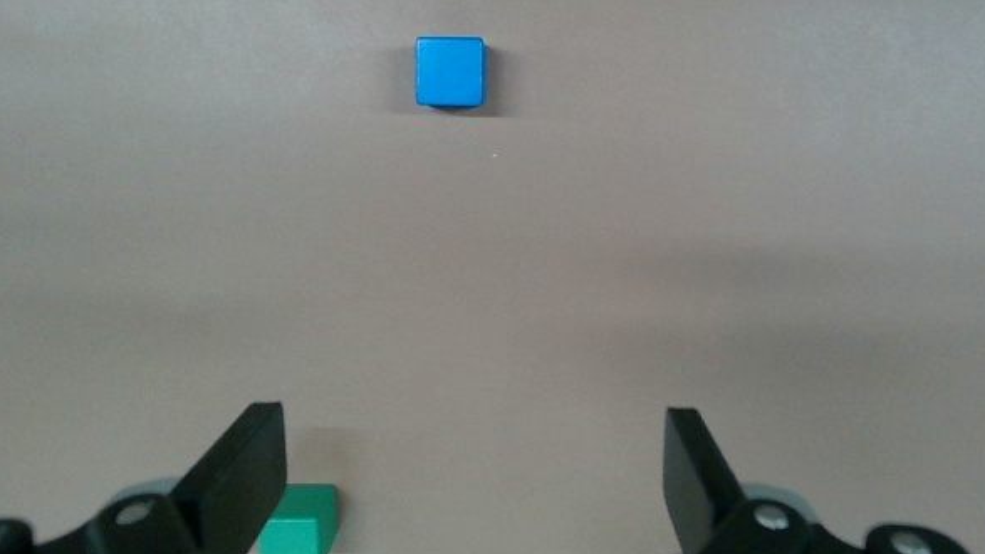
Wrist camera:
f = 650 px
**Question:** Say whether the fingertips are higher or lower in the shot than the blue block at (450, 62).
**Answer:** lower

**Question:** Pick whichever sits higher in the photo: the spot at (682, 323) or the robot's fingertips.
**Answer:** the spot at (682, 323)

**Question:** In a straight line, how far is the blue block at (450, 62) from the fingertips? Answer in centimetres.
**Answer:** 34.9 centimeters

